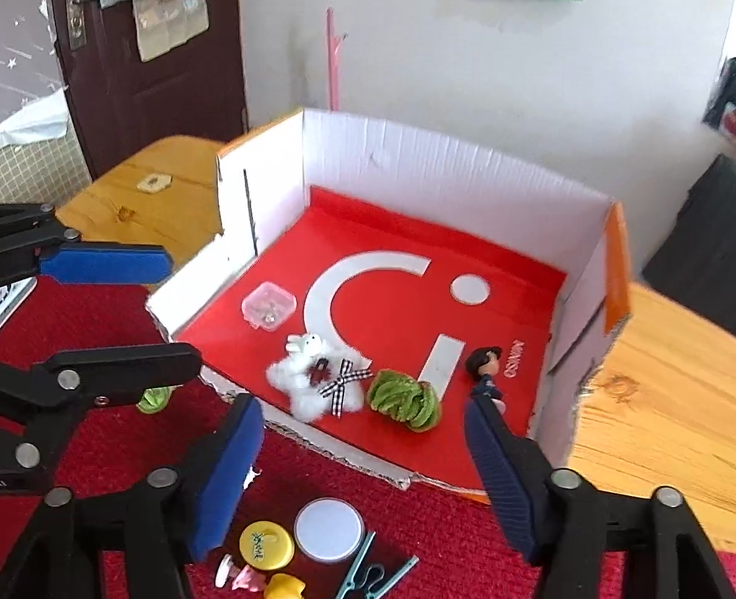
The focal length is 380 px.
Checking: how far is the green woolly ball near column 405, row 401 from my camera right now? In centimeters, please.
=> approximately 21.6 cm
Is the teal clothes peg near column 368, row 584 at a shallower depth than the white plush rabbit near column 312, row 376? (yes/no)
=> yes
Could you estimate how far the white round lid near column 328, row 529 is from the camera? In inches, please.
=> approximately 7.1 in
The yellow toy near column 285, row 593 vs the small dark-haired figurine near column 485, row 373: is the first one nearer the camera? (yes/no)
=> yes
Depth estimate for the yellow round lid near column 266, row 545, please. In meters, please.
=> approximately 0.170 m
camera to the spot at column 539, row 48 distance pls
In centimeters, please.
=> approximately 87.3 cm
